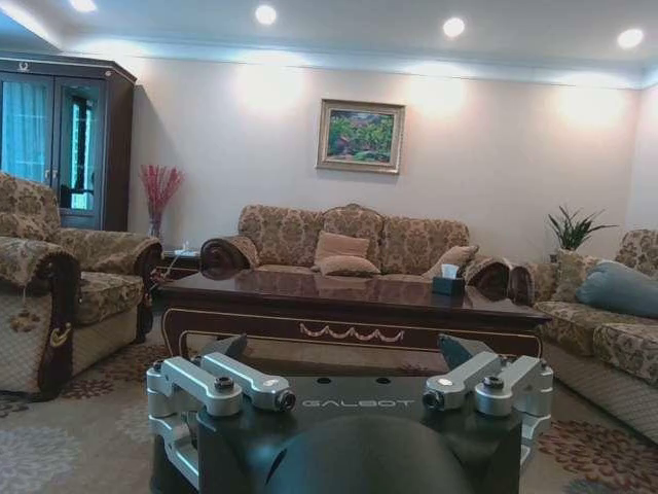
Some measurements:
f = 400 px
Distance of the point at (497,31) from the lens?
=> 337.8 centimeters
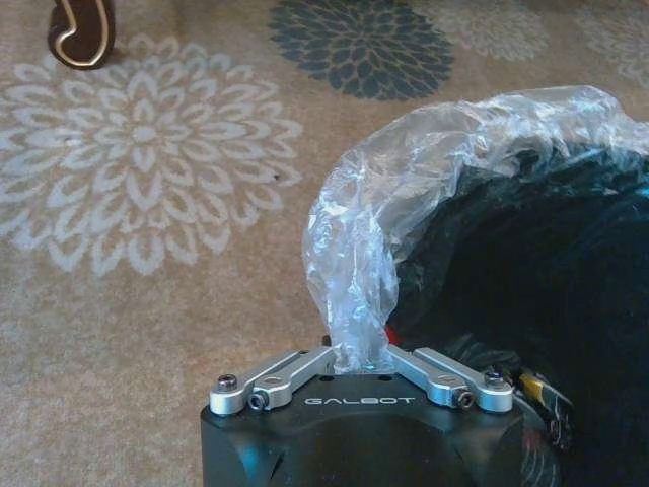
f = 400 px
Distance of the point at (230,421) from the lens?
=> 11.8 centimeters
